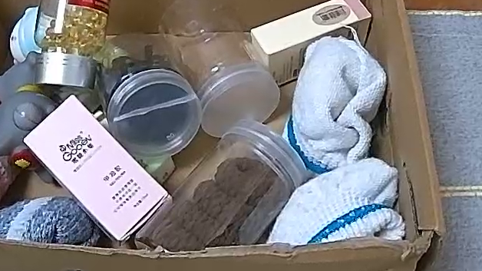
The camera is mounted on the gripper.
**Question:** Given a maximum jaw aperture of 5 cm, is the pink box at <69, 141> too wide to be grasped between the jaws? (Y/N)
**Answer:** N

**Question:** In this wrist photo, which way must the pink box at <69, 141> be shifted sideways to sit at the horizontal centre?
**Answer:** right

